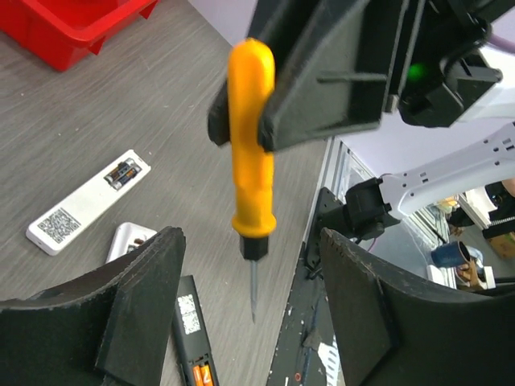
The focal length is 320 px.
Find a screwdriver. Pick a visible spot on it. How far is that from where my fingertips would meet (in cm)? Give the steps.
Where the fingertips would meet: at (251, 233), depth ~ 14.9 cm
Screwdriver: at (251, 71), depth ~ 10.2 cm
Ahead = object depth - fingertip depth = 10.2 - 14.9 = -4.7 cm
Right of the fingertips ~ 0.1 cm
Down from the fingertips ~ -5.8 cm
Total distance = sqrt(ahead**2 + right**2 + down**2) = sqrt((-4.7)**2 + 0.1**2 + (-5.8)**2) = 7.5 cm
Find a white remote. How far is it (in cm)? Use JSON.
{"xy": [67, 220], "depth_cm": 30.8}
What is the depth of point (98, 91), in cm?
41.7
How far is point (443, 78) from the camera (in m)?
0.231
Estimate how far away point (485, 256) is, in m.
4.068
